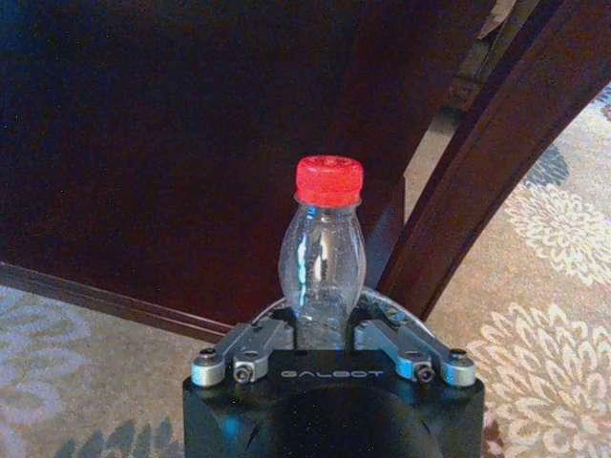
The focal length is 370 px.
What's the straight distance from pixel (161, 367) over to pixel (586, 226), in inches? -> 43.8 in.
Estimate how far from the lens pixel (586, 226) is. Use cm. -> 101.4 cm.
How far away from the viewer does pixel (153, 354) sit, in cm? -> 56.2 cm.
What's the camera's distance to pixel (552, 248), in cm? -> 92.4 cm.
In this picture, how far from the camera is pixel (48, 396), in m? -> 0.497 m.
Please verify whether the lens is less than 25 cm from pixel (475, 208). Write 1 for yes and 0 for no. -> 0
